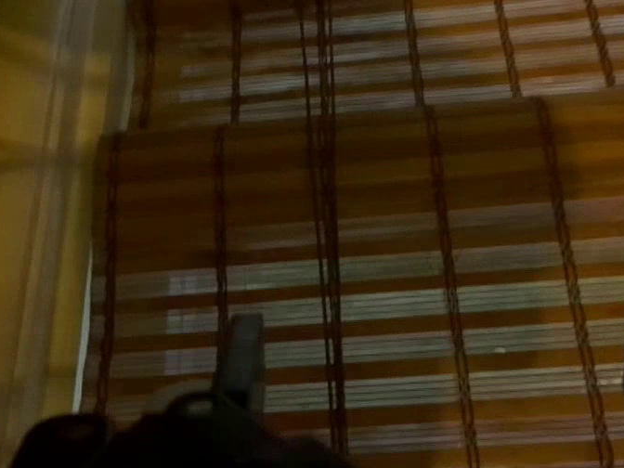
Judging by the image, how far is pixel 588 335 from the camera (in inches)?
11.26

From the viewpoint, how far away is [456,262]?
0.993 feet

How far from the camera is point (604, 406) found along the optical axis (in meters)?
0.276

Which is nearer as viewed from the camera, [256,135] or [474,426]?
[474,426]

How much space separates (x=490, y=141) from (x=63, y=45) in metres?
0.220

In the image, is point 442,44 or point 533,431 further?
point 442,44

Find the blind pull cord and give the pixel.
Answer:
(331, 235)

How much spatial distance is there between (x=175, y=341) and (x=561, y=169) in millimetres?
192

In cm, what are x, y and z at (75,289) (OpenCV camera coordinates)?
(-10.8, 2.5, 31.3)

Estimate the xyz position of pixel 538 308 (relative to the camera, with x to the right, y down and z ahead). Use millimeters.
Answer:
(98, 32, 292)

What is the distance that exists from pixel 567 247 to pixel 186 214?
175 mm

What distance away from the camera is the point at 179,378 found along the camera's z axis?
301 millimetres

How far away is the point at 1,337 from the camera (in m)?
0.286

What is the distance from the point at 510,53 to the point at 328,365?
0.681 feet

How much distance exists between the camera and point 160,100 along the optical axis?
15.52 inches

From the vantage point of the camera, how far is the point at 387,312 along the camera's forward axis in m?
0.299

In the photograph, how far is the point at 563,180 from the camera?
0.310 meters
